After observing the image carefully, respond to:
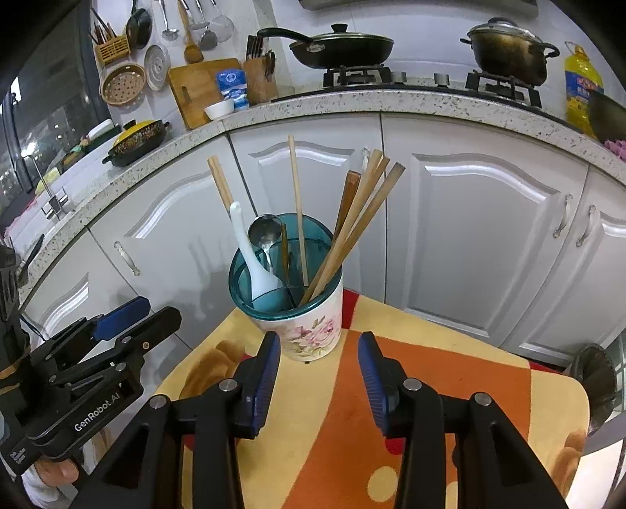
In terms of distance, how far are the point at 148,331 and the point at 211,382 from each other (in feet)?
0.674

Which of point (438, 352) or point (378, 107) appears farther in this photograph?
point (378, 107)

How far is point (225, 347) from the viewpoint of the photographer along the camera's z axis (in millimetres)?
330

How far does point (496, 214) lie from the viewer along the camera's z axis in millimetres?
380

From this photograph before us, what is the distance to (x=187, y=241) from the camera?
0.596 meters

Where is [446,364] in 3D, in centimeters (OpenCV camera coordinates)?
(15.9, 10.5, 24.8)

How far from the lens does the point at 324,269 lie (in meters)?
0.214

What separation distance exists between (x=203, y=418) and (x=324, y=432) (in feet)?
0.699

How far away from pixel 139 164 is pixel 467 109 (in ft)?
2.140

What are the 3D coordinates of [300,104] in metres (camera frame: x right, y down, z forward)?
(-0.031, -0.362, 0.410)

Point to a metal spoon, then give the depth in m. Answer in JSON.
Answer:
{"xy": [265, 231], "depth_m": 0.264}

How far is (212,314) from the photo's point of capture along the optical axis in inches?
29.30

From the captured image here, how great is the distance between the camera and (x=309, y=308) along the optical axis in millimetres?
209

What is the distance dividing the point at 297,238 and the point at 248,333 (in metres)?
0.164

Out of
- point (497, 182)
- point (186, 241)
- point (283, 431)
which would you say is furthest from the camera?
point (186, 241)

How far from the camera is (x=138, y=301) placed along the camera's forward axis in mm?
162

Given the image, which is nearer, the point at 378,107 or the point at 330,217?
the point at 378,107

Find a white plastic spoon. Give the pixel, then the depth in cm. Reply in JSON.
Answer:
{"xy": [254, 262], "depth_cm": 25.3}

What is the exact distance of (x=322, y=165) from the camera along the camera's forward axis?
53.1 cm
